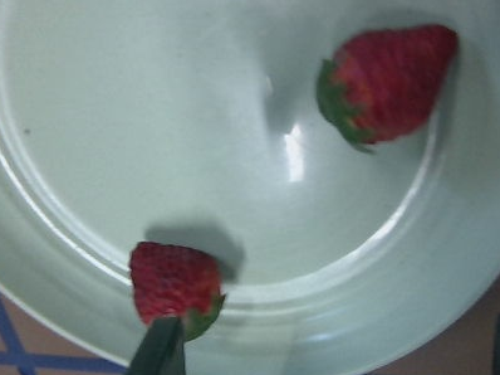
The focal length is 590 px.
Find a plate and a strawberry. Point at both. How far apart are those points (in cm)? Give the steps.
Plate: at (103, 61), depth ≈ 17.8 cm
Strawberry: at (380, 86), depth ≈ 15.6 cm
Difference across the image ≈ 8.1 cm
Depth difference = 17.8 - 15.6 = 2.2 cm
Straight-line distance = √(difference across the image² + depth difference²) = √(8.1² + 2.2²) = 8.4 cm
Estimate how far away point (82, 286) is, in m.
0.221
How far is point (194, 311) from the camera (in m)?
0.205
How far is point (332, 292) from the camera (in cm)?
20.7
